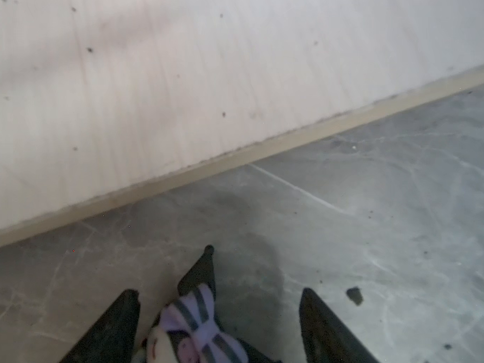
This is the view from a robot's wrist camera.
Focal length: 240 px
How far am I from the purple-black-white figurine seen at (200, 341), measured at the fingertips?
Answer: 0.015 m
